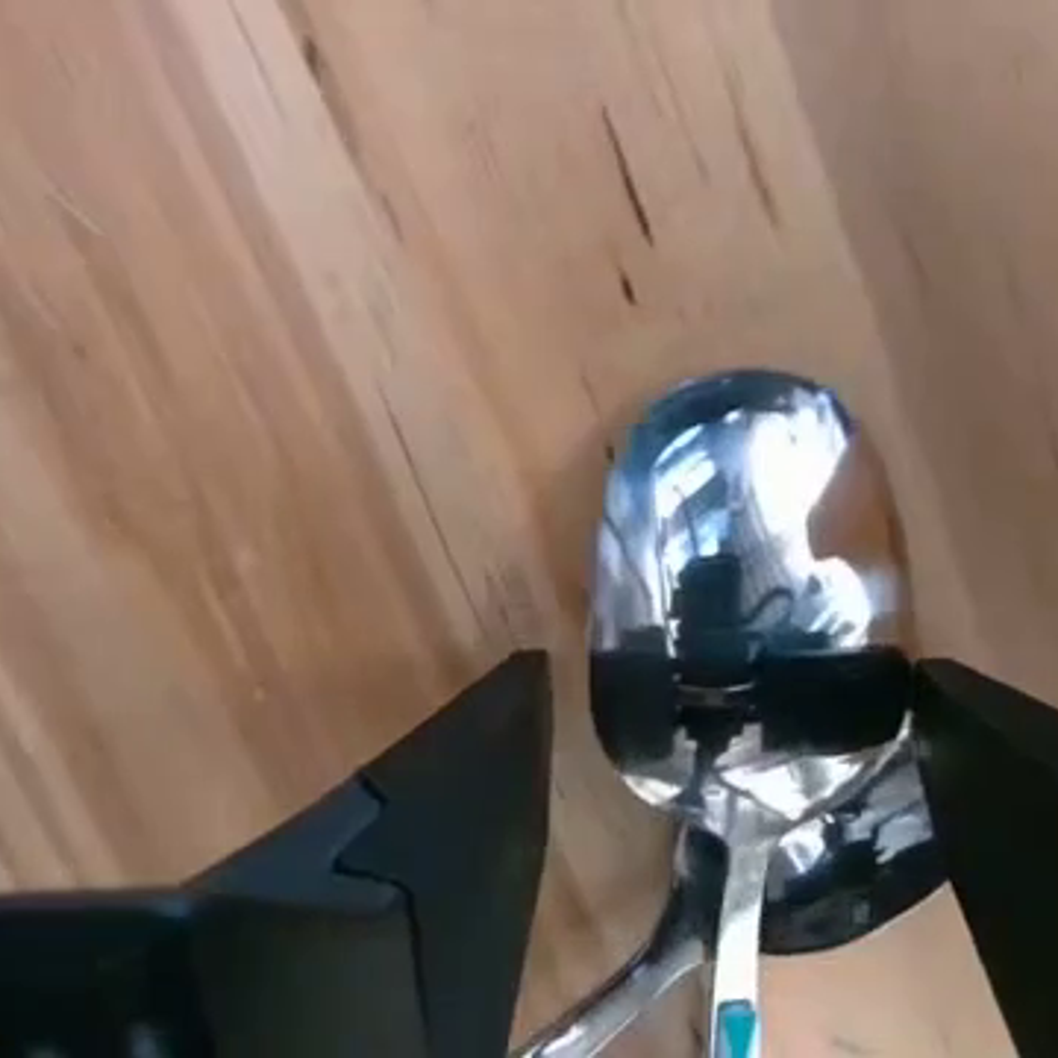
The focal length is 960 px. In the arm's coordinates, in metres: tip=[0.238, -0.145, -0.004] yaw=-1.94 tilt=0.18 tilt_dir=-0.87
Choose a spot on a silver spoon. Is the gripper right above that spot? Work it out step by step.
Silver spoon: pixel (750, 671)
Where the gripper would land: (761, 691)
Offset right in the image ≈ -0.002 m
Offset up in the image ≈ 0.006 m
Image right, in the arm's axes = (cos(yaw), sin(yaw)) = (cos(-1.94), sin(-1.94)) = (-0.361, -0.933)
Image up, in the arm's axes = (-sin(yaw), cos(yaw)) = (0.933, -0.361)
Move = offset right × image right + offset up × image up = -0.002 × (-0.361, -0.933) + 0.006 × (0.933, -0.361) = (0.006, 0.000) m
Target = tip + move = (0.238, -0.145) + (0.006, 0.000) = (0.244, -0.145) m
Length of the move = √(0.006² + 0.000²) = 0.006 m
Lined up (within 0.02 m)? 0.006 < 0.02, so yes
